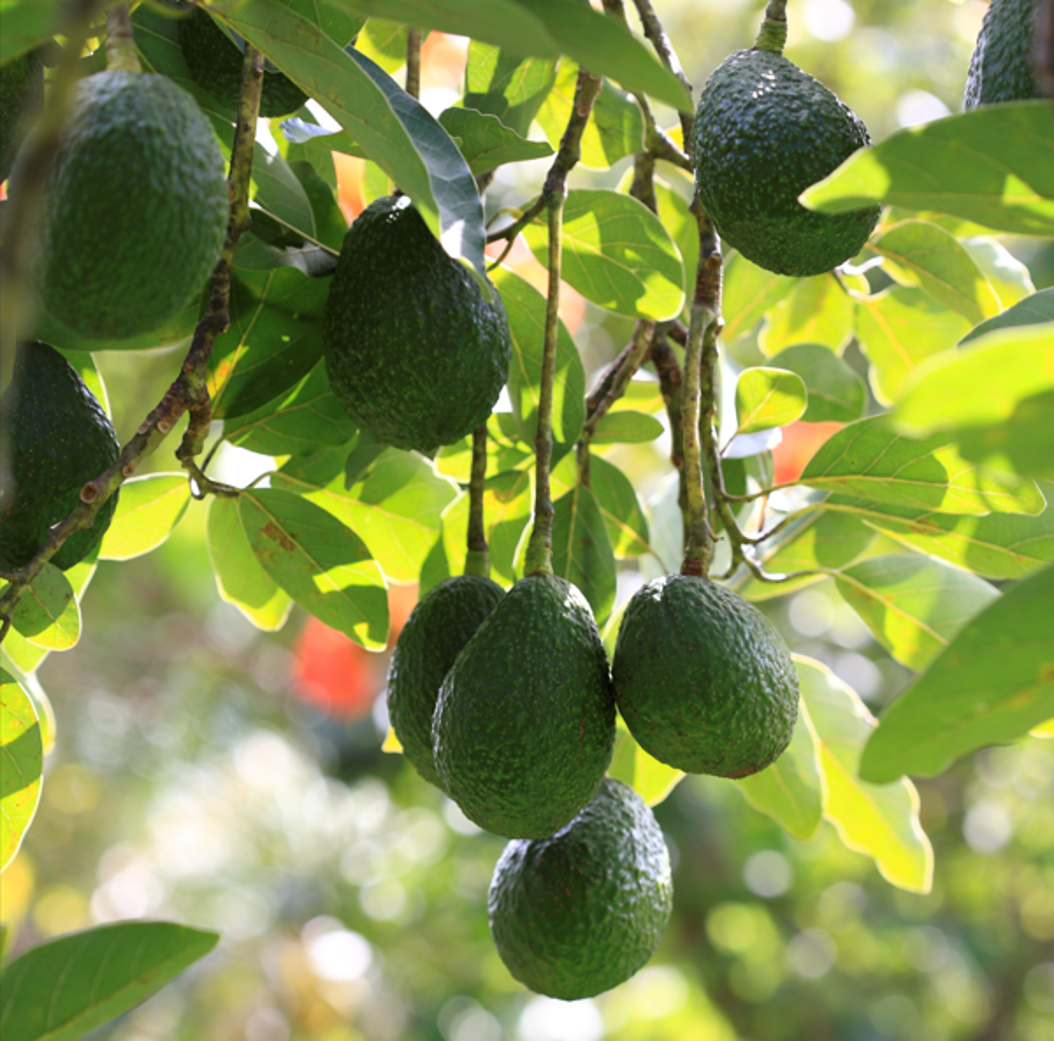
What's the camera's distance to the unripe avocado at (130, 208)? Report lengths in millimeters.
roughly 574 millimeters
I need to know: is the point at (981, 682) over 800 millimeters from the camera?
no
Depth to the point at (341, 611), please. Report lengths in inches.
roughly 32.5 inches
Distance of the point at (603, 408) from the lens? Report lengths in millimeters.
roughly 852 millimeters
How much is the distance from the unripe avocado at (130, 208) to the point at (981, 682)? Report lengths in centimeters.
roughly 34.8 centimeters
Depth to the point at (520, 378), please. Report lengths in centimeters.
roughly 82.7 centimeters
